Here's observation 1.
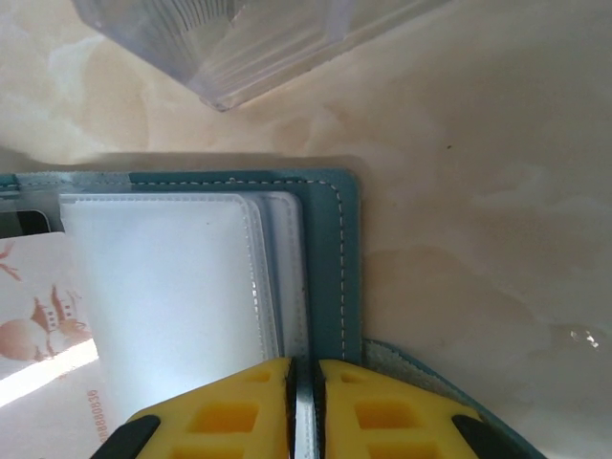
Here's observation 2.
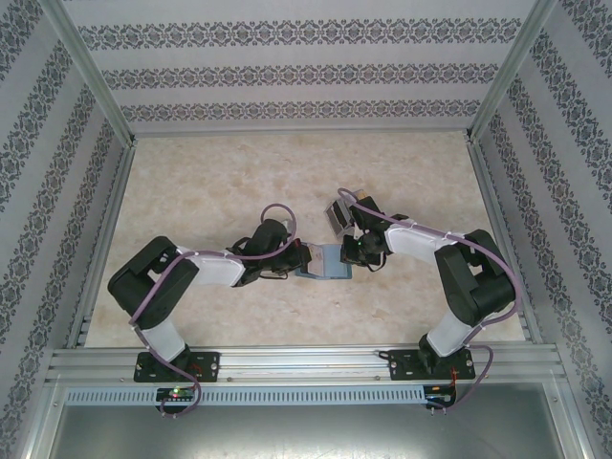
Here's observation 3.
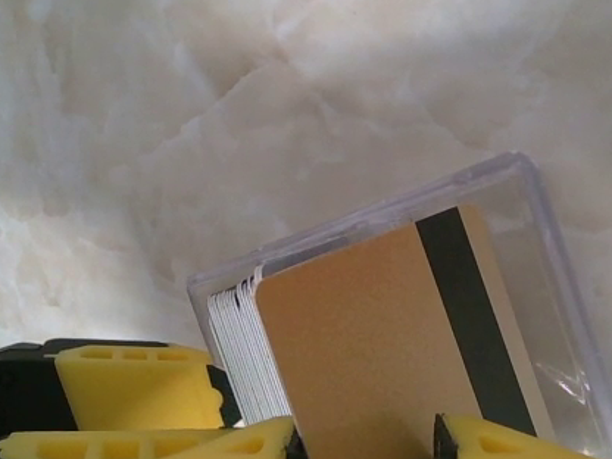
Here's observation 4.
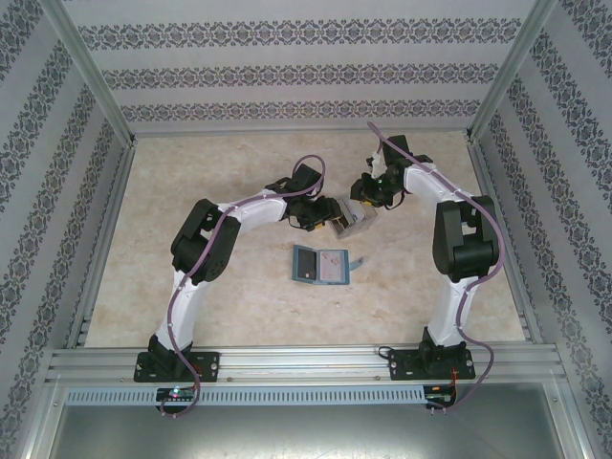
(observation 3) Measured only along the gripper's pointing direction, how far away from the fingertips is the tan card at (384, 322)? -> about 7 millimetres
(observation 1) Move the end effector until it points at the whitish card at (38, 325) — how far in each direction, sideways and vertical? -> 75 millimetres left, 5 millimetres up
